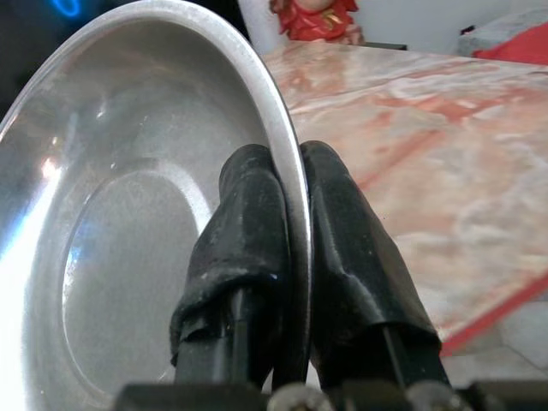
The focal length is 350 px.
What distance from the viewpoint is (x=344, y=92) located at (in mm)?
514

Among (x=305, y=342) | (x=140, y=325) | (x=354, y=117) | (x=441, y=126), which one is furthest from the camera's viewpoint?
(x=354, y=117)

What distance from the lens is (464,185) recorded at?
27.7 centimetres

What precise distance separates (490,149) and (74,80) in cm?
31.9

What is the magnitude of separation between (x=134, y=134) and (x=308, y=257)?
121 millimetres

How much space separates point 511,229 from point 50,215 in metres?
0.279

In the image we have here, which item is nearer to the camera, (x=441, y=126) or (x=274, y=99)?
(x=274, y=99)

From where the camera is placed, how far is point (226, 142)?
0.391 feet

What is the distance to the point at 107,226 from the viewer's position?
152 millimetres

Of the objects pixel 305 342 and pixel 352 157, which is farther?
pixel 352 157

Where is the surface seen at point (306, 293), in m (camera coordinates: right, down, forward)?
(0.006, 0.017, 0.063)

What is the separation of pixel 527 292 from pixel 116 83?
0.785 feet

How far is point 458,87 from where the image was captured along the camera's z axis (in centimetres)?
41.8

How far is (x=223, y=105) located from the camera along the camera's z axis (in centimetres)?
12.0

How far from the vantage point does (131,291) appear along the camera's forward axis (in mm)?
130

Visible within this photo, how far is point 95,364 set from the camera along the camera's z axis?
0.445ft

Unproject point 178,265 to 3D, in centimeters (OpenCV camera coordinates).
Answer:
(-3.2, 2.2, 11.9)

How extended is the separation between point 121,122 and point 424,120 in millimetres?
327

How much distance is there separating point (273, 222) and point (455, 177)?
27.5cm

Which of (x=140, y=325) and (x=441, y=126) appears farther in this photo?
(x=441, y=126)

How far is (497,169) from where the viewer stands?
279 millimetres

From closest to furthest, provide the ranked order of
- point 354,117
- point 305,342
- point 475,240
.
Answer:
point 305,342, point 475,240, point 354,117

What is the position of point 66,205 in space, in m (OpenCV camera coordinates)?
(-0.103, 0.002, 0.173)
